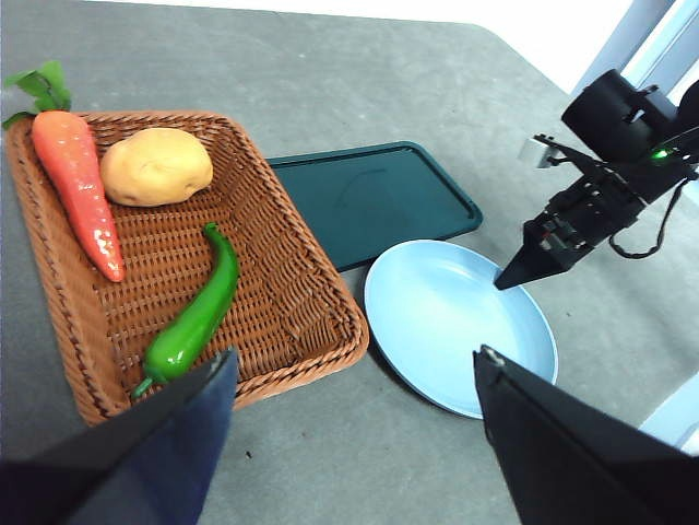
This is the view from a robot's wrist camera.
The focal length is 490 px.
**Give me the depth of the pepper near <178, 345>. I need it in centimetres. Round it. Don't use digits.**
thirty-four centimetres

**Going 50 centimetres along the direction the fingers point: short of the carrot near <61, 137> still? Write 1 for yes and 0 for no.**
0

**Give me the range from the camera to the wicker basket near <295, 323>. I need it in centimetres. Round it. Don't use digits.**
forty-one centimetres

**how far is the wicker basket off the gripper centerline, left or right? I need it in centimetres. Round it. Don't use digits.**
left by five centimetres

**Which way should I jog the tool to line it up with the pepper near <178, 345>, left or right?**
left

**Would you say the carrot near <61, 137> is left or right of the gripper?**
left

